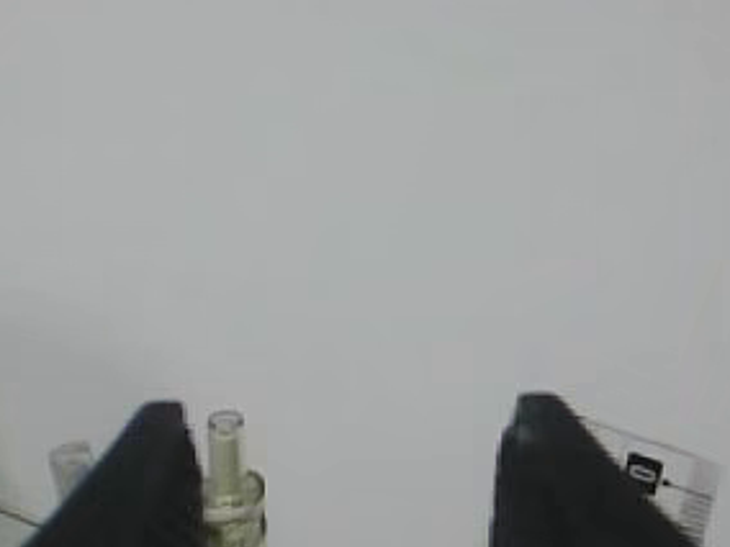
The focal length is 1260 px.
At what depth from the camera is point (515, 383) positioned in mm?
410

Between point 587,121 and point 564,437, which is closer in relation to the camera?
point 564,437

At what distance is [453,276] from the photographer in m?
0.453

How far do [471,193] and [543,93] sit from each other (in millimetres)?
88

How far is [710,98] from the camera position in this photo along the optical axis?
55.5 centimetres

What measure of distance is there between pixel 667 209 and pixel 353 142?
0.129m

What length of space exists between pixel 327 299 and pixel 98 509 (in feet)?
1.127

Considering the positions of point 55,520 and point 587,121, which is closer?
point 55,520

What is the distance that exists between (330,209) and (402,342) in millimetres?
79

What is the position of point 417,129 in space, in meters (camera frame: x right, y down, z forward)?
(0.022, -0.061, 0.528)

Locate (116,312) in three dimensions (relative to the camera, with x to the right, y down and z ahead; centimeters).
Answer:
(-8.5, 1.3, 43.2)

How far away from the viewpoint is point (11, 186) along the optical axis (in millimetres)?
487

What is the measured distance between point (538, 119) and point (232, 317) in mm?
179

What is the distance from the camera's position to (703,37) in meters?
0.600

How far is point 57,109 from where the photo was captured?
531 mm

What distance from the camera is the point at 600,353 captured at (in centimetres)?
42.4

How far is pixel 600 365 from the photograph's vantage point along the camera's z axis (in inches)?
16.45

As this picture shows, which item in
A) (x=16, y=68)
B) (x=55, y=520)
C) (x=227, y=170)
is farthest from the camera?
(x=16, y=68)

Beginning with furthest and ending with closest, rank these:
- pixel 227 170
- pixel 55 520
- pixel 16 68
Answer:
pixel 16 68 > pixel 227 170 > pixel 55 520

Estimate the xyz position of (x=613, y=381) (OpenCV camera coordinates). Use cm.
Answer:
(8.0, 3.5, 41.3)

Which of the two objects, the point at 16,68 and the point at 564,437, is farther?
the point at 16,68

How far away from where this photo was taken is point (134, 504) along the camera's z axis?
9.7 centimetres

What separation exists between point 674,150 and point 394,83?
125 millimetres
